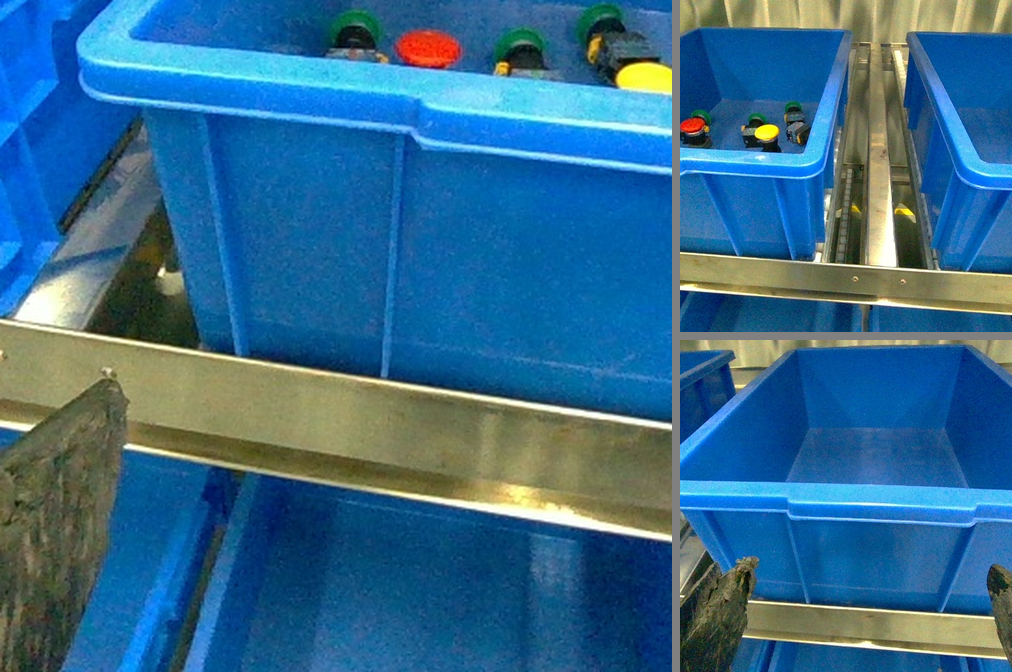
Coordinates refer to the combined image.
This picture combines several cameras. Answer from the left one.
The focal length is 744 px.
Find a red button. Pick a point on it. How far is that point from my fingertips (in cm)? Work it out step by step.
Where the fingertips would meet: at (423, 407), depth ~ 10.2 cm
Red button: at (427, 47), depth ~ 54.3 cm
Forward = object depth - fingertip depth = 54.3 - 10.2 = 44.1 cm
Right of the fingertips ~ 4.2 cm
Down from the fingertips ~ -17.1 cm
Total distance = sqrt(forward**2 + right**2 + down**2) = sqrt(44.1**2 + 4.2**2 + (-17.1)**2) = 47.5 cm
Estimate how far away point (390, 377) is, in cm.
33.1
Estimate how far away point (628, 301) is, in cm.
27.3
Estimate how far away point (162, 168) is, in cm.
27.1
